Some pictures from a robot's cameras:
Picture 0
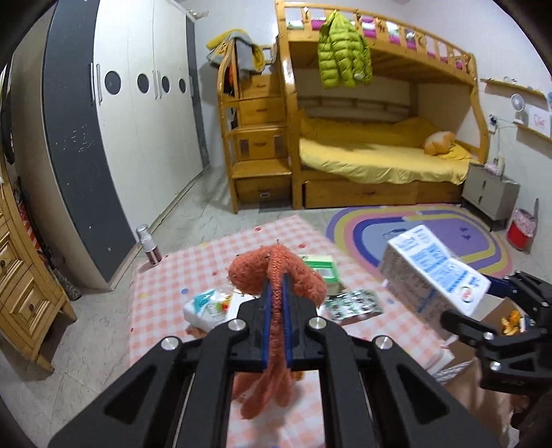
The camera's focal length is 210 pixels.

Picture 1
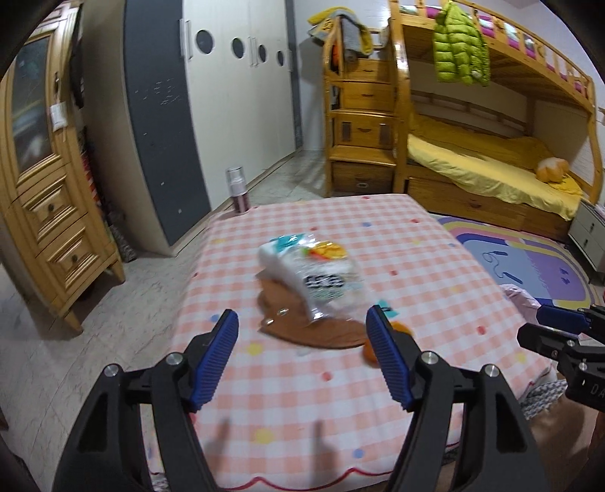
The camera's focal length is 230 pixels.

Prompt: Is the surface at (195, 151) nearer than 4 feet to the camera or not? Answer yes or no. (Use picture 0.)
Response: no

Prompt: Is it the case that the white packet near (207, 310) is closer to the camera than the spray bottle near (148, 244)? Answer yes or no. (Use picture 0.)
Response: yes

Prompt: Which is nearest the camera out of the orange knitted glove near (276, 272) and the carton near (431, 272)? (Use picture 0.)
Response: orange knitted glove

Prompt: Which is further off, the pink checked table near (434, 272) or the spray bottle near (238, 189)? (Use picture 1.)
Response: spray bottle

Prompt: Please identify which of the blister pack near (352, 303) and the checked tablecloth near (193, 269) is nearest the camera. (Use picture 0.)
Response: blister pack

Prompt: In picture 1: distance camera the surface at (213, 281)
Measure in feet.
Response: 1.0

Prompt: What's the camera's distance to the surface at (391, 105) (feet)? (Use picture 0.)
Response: 7.2

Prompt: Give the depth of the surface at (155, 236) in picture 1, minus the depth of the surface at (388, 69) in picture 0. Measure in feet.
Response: -2.0

